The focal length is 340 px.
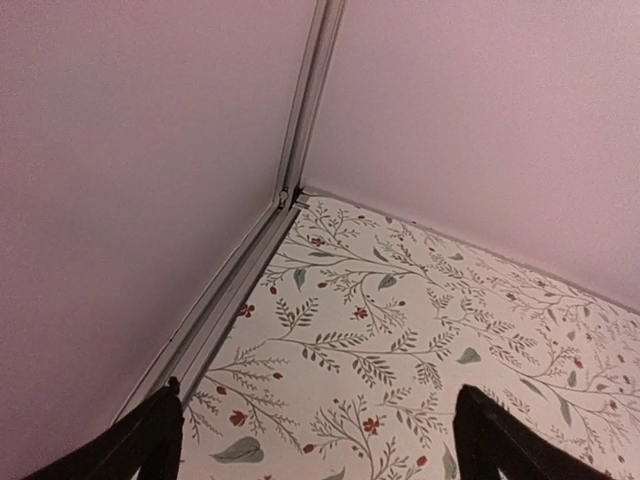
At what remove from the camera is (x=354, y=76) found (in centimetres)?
41.7

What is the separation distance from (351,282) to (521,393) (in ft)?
0.691

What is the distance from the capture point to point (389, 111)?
1.413 ft

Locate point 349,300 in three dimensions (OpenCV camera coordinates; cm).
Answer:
(3.1, 6.2, 32.5)

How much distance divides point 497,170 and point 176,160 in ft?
1.360

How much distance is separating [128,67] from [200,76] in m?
0.070

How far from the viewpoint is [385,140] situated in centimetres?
45.4

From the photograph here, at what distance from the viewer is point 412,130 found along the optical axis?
43.6cm

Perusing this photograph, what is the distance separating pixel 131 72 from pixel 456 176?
0.429m

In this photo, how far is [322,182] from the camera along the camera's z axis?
510 mm

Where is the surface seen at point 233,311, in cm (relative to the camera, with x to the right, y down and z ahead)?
(-7.3, 6.6, 28.6)

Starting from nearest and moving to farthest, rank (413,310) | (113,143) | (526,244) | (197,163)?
1. (113,143)
2. (197,163)
3. (413,310)
4. (526,244)

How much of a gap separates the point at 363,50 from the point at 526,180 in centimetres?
29.1

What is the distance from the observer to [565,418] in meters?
0.246

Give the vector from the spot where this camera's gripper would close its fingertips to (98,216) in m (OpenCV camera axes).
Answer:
(-0.110, -0.062, 0.053)

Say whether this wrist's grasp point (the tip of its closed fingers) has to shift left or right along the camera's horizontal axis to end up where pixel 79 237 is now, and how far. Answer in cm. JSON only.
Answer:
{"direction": "left", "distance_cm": 11.4}

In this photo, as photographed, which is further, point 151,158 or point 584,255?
point 584,255

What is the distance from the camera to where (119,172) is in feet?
0.500

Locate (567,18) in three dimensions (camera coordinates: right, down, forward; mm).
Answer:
(323, -280, 295)

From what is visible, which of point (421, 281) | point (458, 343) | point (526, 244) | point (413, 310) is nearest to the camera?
point (458, 343)

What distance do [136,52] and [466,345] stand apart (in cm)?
35.4

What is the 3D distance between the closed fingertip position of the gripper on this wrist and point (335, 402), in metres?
0.159

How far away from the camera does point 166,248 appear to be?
231mm

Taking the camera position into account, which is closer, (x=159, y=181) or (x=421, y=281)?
(x=159, y=181)

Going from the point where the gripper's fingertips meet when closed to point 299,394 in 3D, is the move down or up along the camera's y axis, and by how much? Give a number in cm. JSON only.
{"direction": "down", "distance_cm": 6.6}

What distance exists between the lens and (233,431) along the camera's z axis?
0.199 metres

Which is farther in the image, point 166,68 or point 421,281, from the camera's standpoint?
point 421,281
